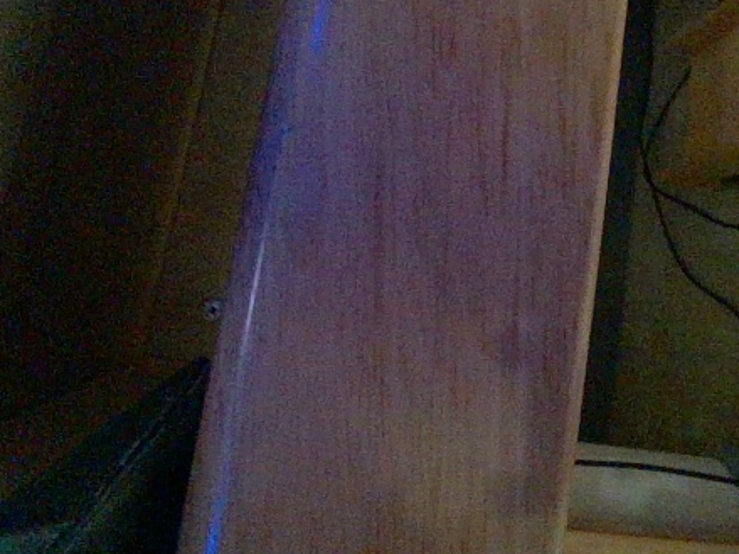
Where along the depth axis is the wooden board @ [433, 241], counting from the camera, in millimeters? 80
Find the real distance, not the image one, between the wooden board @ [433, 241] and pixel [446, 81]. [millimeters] 20
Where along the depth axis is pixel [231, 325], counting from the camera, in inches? 3.1
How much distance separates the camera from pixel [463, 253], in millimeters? 80
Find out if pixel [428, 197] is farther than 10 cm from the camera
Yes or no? No.
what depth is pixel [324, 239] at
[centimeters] 7.9
